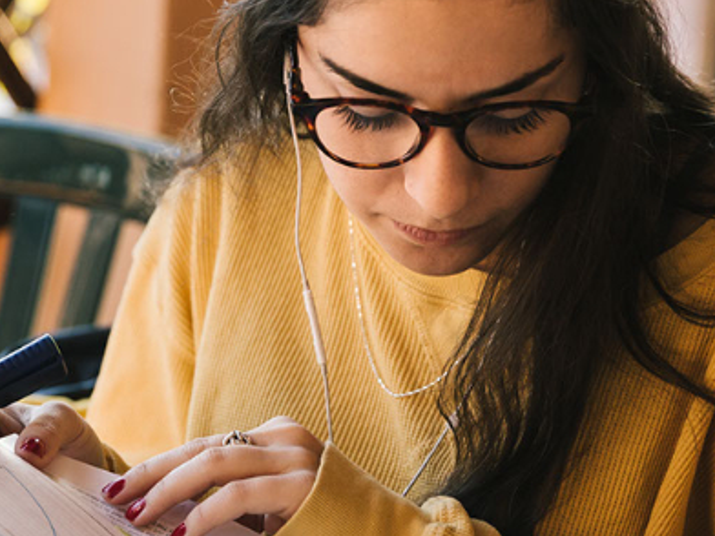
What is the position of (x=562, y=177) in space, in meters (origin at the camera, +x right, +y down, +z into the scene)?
(0.13, -0.06, 1.35)

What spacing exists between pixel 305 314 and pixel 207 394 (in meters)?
0.10

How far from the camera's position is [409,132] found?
1.27 m

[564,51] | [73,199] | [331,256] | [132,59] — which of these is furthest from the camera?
[132,59]

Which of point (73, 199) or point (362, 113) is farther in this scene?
point (73, 199)

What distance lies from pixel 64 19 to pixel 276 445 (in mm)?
1759

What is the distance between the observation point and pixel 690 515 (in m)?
1.41

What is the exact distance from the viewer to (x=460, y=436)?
4.61 feet

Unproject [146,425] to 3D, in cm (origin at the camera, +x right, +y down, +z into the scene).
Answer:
(-16, 12, 164)

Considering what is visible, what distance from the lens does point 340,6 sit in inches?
50.6

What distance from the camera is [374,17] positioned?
1.26 m

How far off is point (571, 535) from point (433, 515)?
15 centimetres

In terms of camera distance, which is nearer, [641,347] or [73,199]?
[641,347]

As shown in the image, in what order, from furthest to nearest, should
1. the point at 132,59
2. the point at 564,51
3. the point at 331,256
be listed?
the point at 132,59 → the point at 331,256 → the point at 564,51

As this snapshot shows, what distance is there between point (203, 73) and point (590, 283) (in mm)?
450

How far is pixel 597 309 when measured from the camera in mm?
1342

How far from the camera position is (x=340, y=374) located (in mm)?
1528

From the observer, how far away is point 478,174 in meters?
1.28

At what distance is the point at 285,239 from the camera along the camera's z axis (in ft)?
5.18

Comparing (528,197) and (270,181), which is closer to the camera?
(528,197)

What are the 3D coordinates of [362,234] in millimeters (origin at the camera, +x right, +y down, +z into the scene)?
(3, -24, 1533)

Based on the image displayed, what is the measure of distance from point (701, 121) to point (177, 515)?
444mm

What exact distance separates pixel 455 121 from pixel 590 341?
0.59 feet
